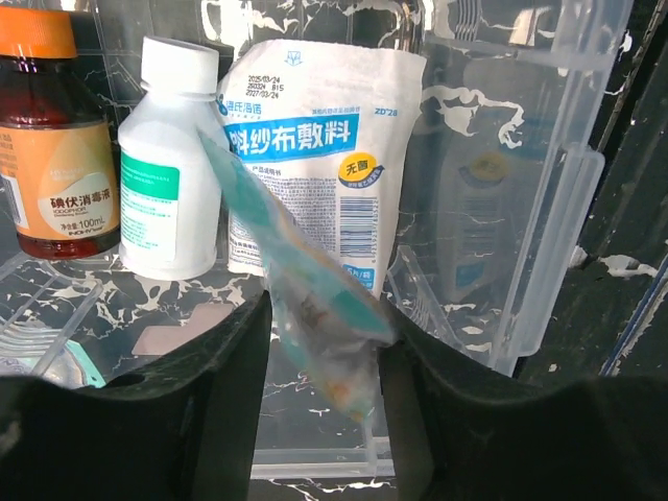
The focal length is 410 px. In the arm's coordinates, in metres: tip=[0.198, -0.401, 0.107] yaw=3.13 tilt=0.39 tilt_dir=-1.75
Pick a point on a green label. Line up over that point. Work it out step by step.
Green label: pixel (151, 180)
Where the gripper would land: (317, 253)
Offset right in the image ≈ -0.066 m
Offset up in the image ≈ 0.035 m
Image right, in the arm's axes = (cos(yaw), sin(yaw)) = (cos(3.13), sin(3.13)) = (-1.000, 0.012)
Image up, in the arm's axes = (-sin(yaw), cos(yaw)) = (-0.012, -1.000)
Move = offset right × image right + offset up × image up = -0.066 × (-1.000, 0.012) + 0.035 × (-0.012, -1.000) = (0.066, -0.036) m
Goal = tip + move = (0.198, -0.401) + (0.066, -0.036) = (0.264, -0.437) m
Distance to move = √(0.066² + (-0.036)²) = 0.075 m
Lined up already (within 0.02 m)? 0.075 ≥ 0.02, so no
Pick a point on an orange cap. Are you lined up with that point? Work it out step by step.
Orange cap: pixel (31, 33)
Where the gripper would land: (317, 253)
Offset right in the image ≈ -0.103 m
Offset up in the image ≈ 0.088 m
Image right, in the arm's axes = (cos(yaw), sin(yaw)) = (cos(3.13), sin(3.13)) = (-1.000, 0.012)
Image up, in the arm's axes = (-sin(yaw), cos(yaw)) = (-0.012, -1.000)
Move = offset right × image right + offset up × image up = -0.103 × (-1.000, 0.012) + 0.088 × (-0.012, -1.000) = (0.102, -0.089) m
Goal = tip + move = (0.198, -0.401) + (0.102, -0.089) = (0.300, -0.490) m
Distance to move = √(0.102² + (-0.089)²) = 0.135 m
Lined up (within 0.02 m)? 0.135 ≥ 0.02, so no
